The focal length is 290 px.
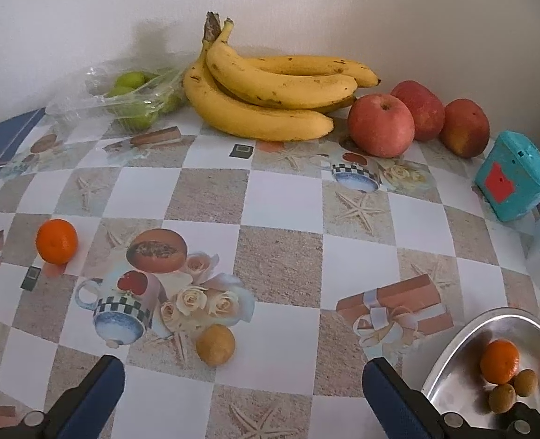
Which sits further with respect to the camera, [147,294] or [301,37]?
[301,37]

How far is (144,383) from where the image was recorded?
0.521 feet

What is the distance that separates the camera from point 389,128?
0.862 ft

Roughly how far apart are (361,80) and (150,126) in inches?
9.97

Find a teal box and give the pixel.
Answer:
(515, 176)

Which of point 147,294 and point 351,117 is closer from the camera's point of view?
point 147,294

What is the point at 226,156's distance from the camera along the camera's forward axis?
11.11 inches

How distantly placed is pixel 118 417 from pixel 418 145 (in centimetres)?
41.7

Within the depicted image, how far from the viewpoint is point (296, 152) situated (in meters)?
0.291

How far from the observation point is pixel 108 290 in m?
0.198

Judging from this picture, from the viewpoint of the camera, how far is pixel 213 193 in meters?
0.253

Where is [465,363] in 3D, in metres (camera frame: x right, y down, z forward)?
(0.161, 0.103, 0.169)

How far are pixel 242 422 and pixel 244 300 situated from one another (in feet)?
0.283

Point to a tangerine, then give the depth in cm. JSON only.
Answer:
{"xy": [56, 241], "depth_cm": 19.1}

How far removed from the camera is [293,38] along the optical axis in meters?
0.335

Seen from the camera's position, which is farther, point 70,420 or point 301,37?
point 301,37

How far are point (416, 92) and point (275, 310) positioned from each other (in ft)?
1.006

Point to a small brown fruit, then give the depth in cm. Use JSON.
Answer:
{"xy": [216, 344], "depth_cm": 16.1}

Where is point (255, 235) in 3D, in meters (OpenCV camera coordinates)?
(-0.012, 0.013, 0.229)

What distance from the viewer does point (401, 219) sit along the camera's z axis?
0.249 metres
